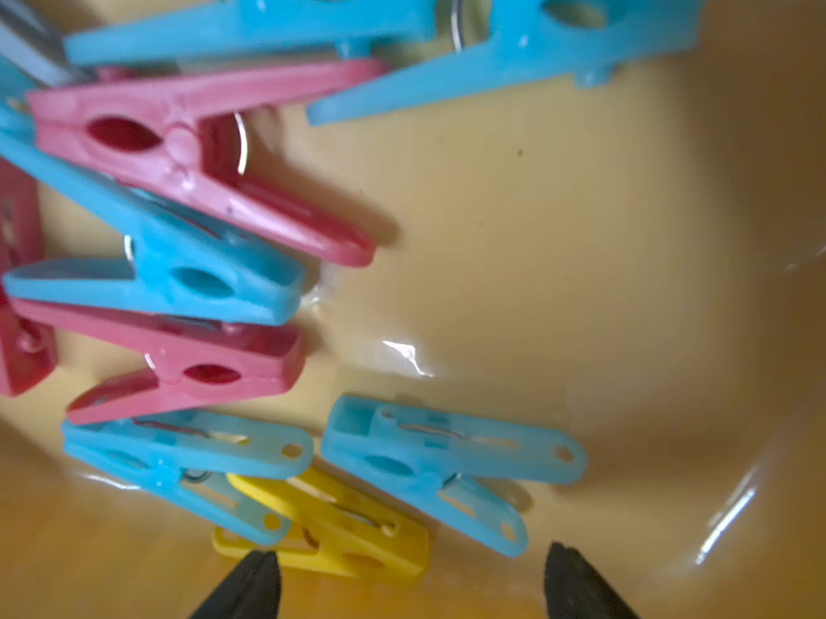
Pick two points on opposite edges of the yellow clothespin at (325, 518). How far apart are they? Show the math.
Real size ≈ 2.5 cm
Edge pixels: (317, 571), (332, 478)
Apparent size = √((332 - 317)² + (571 - 478)²) = 94 px
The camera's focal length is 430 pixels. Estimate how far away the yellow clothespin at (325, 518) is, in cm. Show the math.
Distance from the camera = focal length × real size / apparent size = 430 × 2.5 / 94 = 11.4 cm
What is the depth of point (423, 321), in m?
0.09
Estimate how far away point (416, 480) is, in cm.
9.5
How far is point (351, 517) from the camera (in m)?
0.11
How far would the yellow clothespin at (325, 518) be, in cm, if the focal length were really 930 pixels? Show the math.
Distance from the camera = focal length × real size / apparent size = 930 × 2.5 / 94 = 24.7 cm
